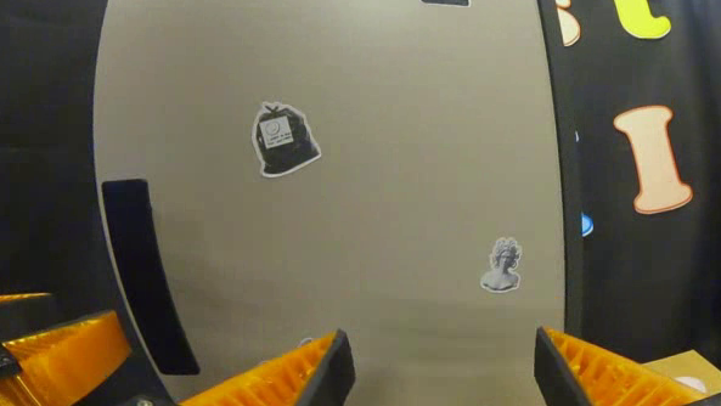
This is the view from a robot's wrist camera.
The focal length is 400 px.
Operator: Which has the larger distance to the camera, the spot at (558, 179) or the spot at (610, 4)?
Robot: The spot at (610, 4).
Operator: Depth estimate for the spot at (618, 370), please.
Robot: 3.8 inches.
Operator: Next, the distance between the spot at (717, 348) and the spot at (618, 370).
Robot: 40.5 inches.
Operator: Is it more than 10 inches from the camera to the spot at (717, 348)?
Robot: Yes.
